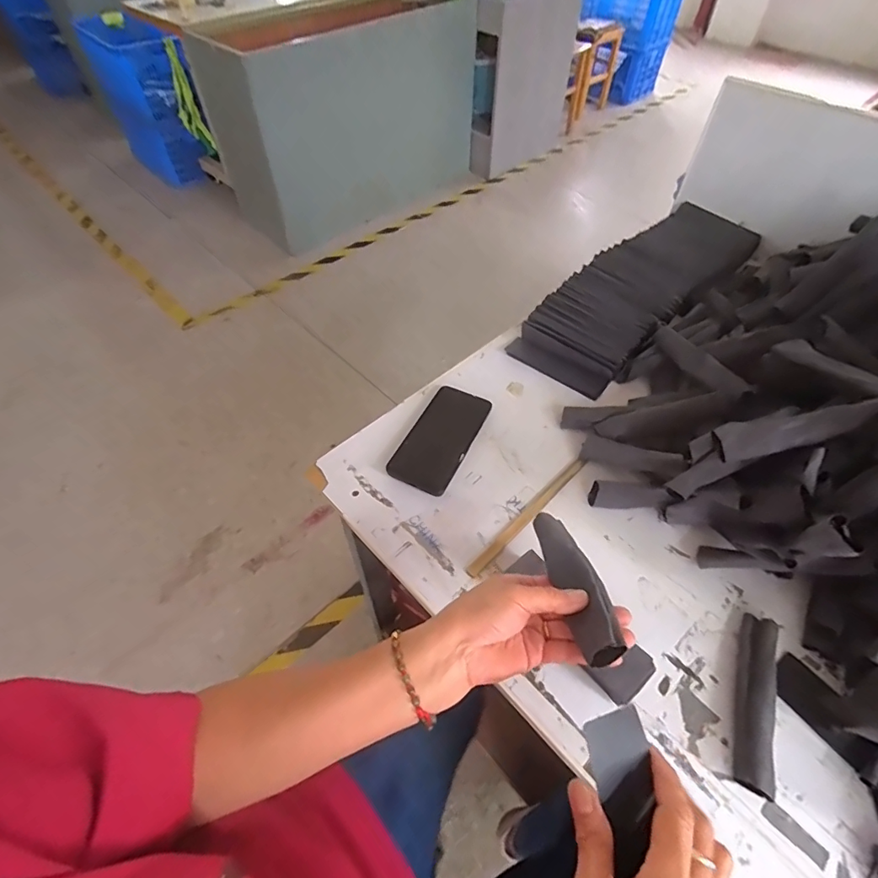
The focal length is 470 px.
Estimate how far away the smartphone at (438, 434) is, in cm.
61.6
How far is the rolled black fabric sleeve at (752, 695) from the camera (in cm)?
43.3
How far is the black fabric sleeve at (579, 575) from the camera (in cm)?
40.2
